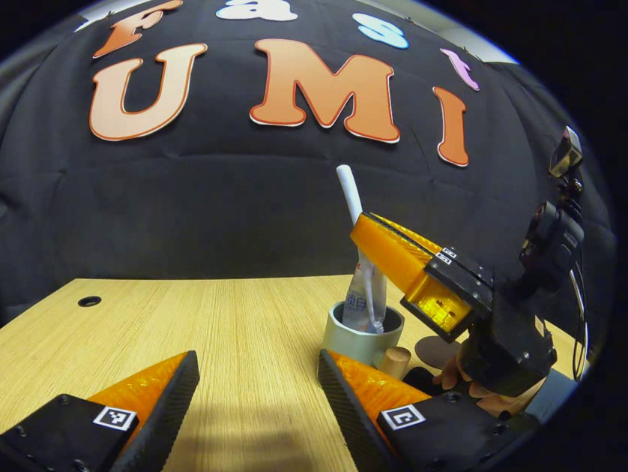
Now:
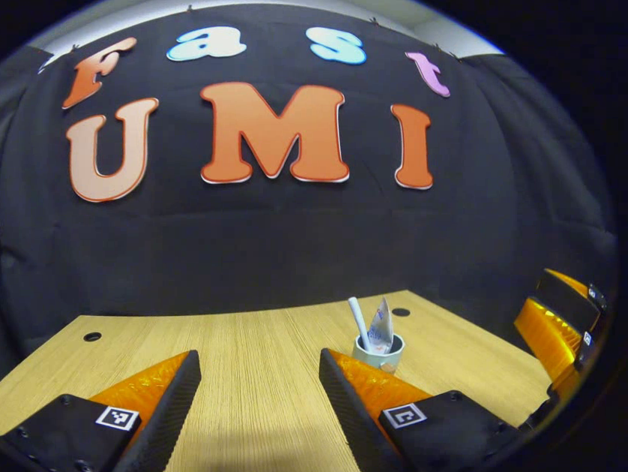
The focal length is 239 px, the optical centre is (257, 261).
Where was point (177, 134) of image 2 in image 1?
[221, 81]
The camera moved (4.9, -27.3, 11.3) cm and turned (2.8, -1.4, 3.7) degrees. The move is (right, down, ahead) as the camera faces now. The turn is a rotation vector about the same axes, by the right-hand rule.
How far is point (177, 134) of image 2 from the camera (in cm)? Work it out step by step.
Match in image 1: (221, 81)
Lens distortion: too large to triangulate
Depth ≈ 47.3 cm
